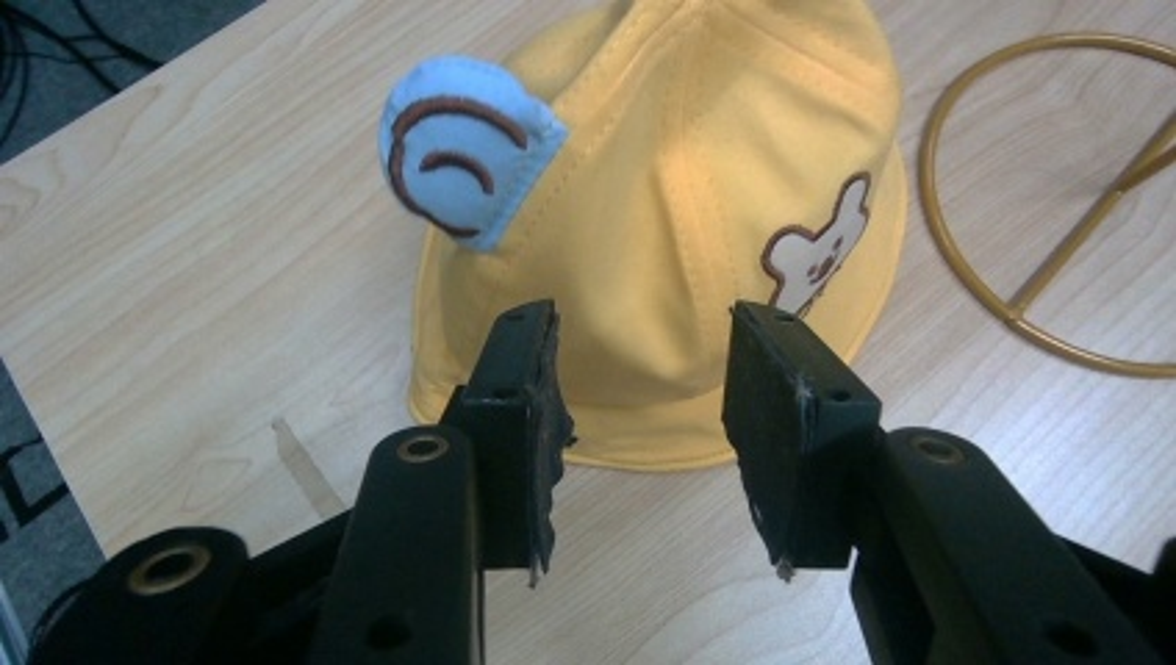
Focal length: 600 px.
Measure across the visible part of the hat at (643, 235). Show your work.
True size ≈ 20.2 cm
Edge pixels: (425, 249), (902, 220)
Apparent size = √((902 - 425)² + (249 - 220)²) = 478 px
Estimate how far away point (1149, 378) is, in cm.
23.4
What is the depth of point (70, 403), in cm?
25.1
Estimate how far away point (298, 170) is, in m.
0.277
